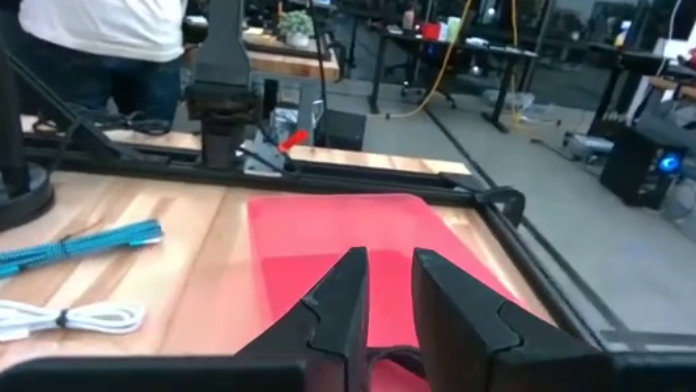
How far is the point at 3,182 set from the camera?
0.46 m

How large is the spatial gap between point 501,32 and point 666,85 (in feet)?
6.41

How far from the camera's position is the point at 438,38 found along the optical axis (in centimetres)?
426.8

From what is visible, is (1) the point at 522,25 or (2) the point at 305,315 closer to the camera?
(2) the point at 305,315

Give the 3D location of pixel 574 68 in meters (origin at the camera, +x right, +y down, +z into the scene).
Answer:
(2.551, -1.434, 4.740)

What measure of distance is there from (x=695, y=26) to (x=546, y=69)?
158.6 cm

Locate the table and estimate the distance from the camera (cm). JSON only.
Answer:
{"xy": [190, 246], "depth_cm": 44.3}

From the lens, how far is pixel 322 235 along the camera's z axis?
45.6 cm

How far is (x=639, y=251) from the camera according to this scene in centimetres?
233.4

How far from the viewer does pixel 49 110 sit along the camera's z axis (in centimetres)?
52.4

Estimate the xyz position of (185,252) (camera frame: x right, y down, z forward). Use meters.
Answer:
(-0.163, 0.057, 0.430)

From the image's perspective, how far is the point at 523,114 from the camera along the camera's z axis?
4.89 metres

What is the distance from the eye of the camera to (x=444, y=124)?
13.719 feet

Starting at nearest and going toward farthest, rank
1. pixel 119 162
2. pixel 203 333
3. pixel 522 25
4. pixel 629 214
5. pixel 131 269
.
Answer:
pixel 203 333 → pixel 131 269 → pixel 119 162 → pixel 629 214 → pixel 522 25

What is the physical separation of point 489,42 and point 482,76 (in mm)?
460

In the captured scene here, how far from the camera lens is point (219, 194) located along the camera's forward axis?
55.2 centimetres

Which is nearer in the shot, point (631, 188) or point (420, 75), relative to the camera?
point (631, 188)

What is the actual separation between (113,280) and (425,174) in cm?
45.5
